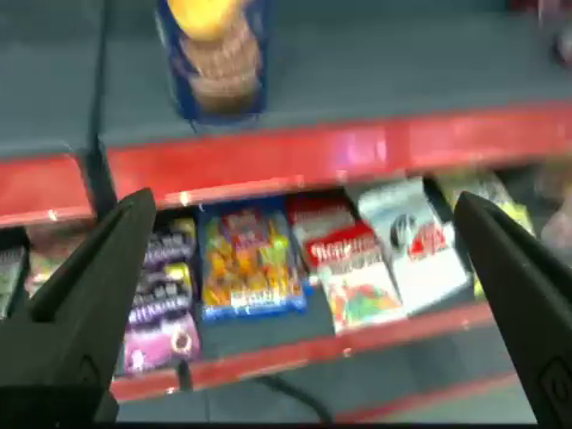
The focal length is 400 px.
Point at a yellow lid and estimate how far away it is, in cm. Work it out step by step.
Pixel: (203, 23)
Edge pixels: (175, 20), (231, 20)
Size in pixels = 231 − 175 = 56 px
Real size ≈ 3.0 cm
Depth = focal length × real size / size in pixels = 400 × 3.0 / 56 = 21.4 cm
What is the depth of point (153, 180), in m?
0.26
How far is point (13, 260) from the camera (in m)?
0.66
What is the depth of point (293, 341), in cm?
60.5
